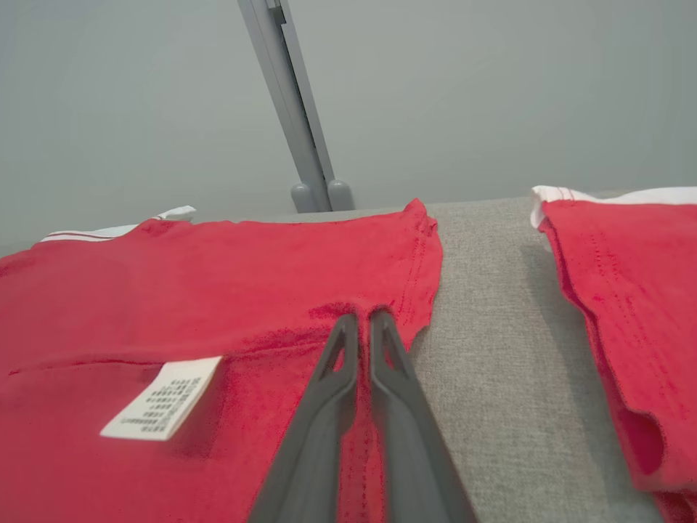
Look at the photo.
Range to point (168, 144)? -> Around 25.6 in
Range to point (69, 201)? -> Around 30.9 in
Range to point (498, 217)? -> Around 9.7 in
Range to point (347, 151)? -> Around 23.1 in
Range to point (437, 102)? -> Around 20.1 in
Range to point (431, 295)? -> Around 7.3 in
